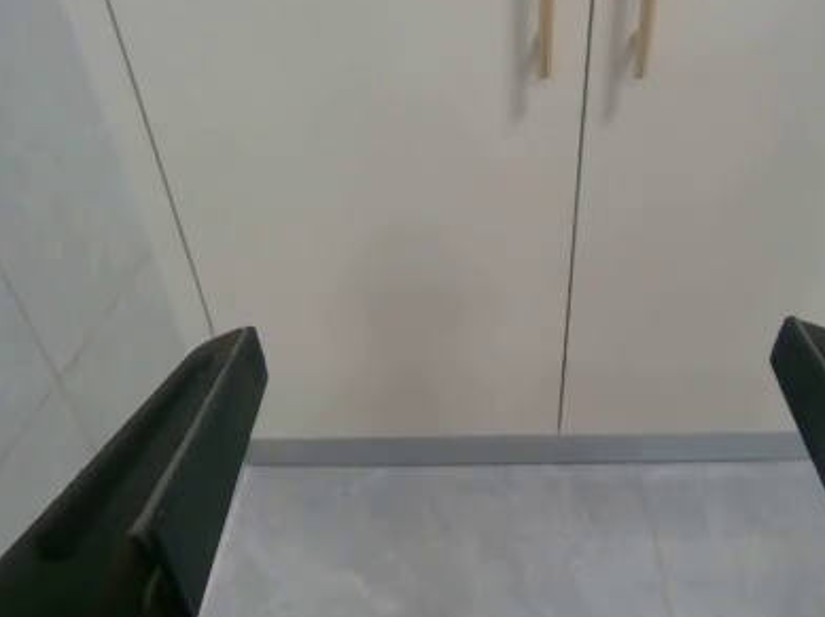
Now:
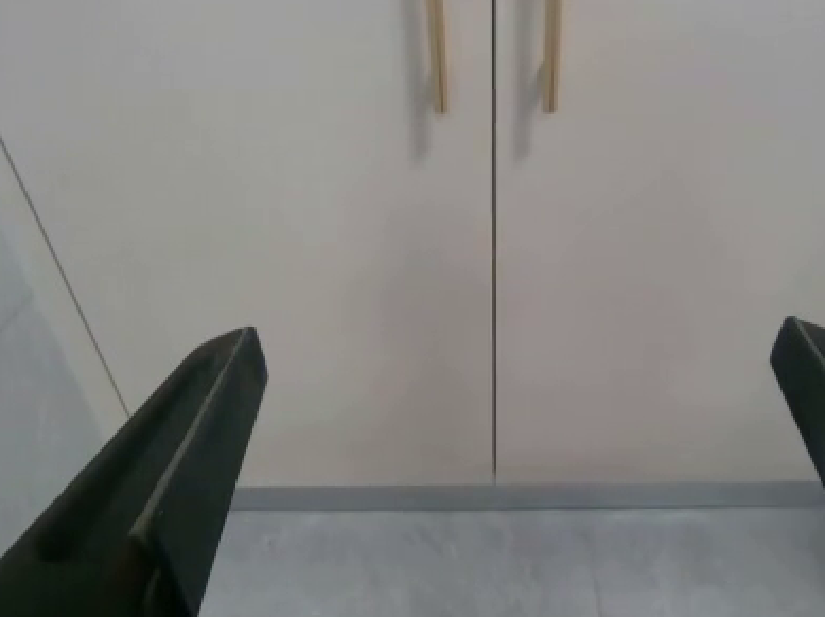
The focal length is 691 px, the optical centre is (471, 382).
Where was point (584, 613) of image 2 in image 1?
[643, 553]
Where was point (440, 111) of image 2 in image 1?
[541, 76]
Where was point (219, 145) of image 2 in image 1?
[337, 108]
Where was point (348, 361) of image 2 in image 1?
[434, 313]
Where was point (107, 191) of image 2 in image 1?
[230, 151]
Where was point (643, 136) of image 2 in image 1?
[718, 100]
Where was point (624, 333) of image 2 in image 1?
[689, 286]
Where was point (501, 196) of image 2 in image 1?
[587, 155]
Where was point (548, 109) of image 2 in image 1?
[638, 74]
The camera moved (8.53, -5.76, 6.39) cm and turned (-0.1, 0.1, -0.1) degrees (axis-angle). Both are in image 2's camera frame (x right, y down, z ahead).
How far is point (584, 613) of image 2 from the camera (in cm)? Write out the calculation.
In image 1: (643, 553)
Lens distortion: small
With the camera's turn undone = (643, 553) rotated by (0.1, -0.1, 0.1) degrees = (641, 552)
Parallax in y = 552 − 613 = -61 px
Pixels from centre = 552 − 382 = 170 px
Depth = (focal length × move down − pixels from centre × move ahead) ÷ parallax = (691 × (-5.76) − 170 × 6.39) ÷ (-61) = (-3980.16 − 1086.3) ÷ (-61) = -5066.46 ÷ (-61) = 83.1 cm
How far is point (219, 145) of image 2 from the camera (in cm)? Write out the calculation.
In image 1: (337, 108)
Lens distortion: small
With the camera's turn undone = (337, 108) rotated by (0.1, -0.1, 0.1) degrees = (336, 106)
Parallax in x = 336 − 219 = 117 px
Pixels from centre = 336 − 471 = -135 px
Depth = (focal length × move right − pixels from centre × move ahead) ÷ parallax = (691 × 8.53 − (-135) × 6.39) ÷ 117 = (5894.23 − (-862.65)) ÷ 117 = 6756.88 ÷ 117 = 57.8 cm
